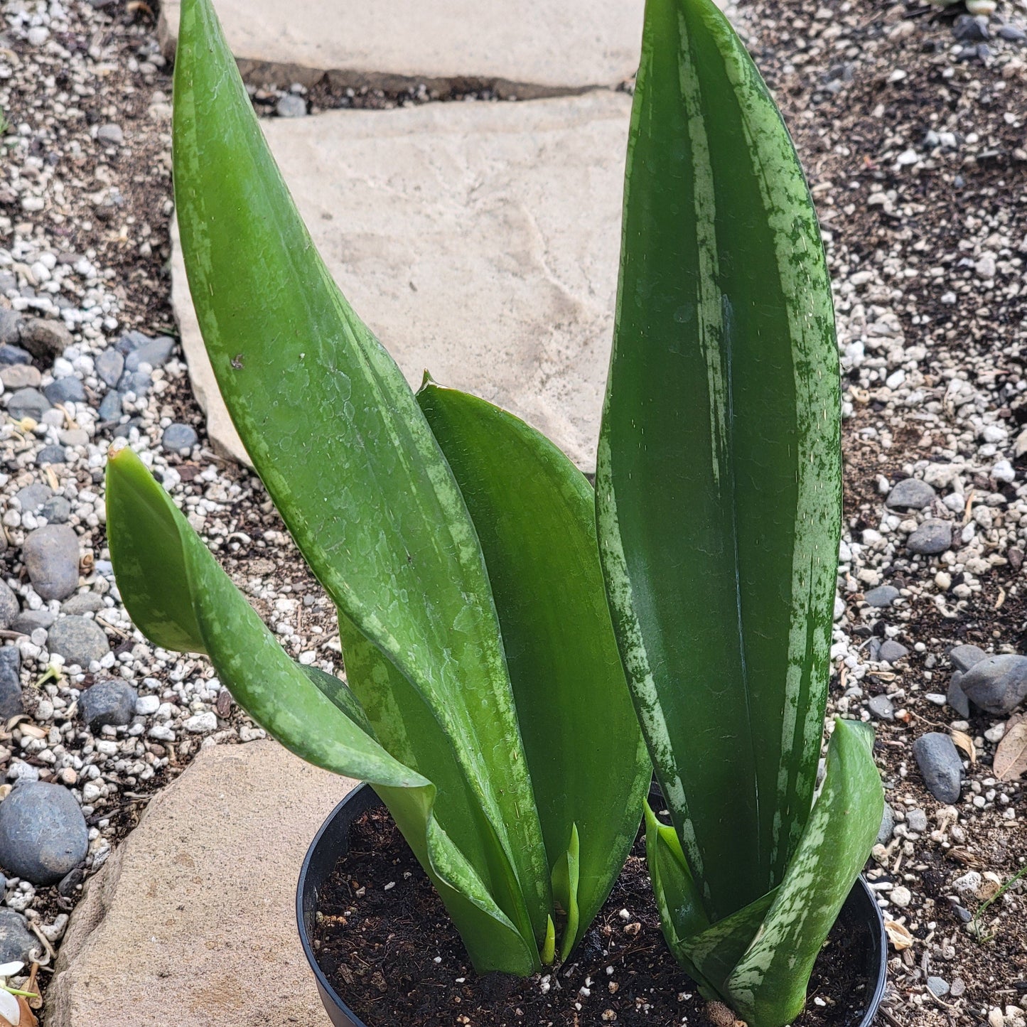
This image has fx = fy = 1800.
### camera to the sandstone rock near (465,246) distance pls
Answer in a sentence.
Measured from the camera, the sandstone rock near (465,246) is 37 inches away.

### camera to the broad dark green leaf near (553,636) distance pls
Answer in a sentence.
Measured from the camera, the broad dark green leaf near (553,636) is 19 inches away.

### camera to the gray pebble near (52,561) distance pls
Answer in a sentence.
Measured from the camera, the gray pebble near (52,561) is 29 inches away.

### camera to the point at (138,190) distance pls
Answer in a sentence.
Measured from the camera, the point at (138,190) is 37 inches away.

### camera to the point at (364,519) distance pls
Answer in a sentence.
Measured from the camera, the point at (364,519) is 17 inches away.

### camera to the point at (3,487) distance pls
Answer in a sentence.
Measured from the camera, the point at (3,487) is 30 inches away.

